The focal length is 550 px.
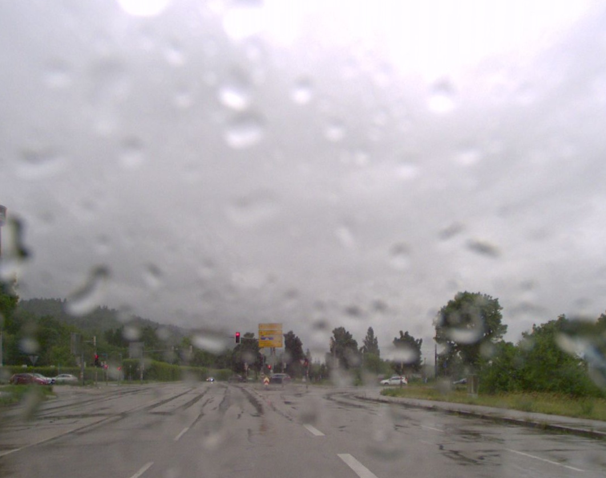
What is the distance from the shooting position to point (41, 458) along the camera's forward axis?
9549 millimetres

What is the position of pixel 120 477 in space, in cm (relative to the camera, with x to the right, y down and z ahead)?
(-271, 344, 753)

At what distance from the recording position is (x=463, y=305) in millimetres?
52711

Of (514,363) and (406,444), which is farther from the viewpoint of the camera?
(514,363)

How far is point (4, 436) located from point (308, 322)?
154ft

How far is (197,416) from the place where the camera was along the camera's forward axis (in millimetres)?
18360

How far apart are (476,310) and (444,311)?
321 cm

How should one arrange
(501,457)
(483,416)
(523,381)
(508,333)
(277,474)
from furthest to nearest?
(508,333)
(523,381)
(483,416)
(501,457)
(277,474)

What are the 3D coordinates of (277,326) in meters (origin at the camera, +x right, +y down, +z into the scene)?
(-2.85, 9.49, 59.68)

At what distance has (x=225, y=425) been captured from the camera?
15060 millimetres

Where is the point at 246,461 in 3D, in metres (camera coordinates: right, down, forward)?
(-0.97, 3.72, 8.85)

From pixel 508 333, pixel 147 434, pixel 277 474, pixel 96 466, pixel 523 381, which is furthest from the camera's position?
pixel 508 333

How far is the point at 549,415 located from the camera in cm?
1825

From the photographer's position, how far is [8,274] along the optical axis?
109 ft

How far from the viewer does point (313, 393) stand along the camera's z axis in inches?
2272

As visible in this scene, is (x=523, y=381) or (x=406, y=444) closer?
(x=406, y=444)

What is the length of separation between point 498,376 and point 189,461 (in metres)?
39.5

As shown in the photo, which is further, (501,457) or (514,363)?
(514,363)

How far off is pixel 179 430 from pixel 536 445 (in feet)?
28.4

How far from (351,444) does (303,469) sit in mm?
3067

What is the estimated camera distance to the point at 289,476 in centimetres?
750

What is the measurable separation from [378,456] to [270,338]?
50.7 metres

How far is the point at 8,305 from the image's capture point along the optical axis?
32.3 meters
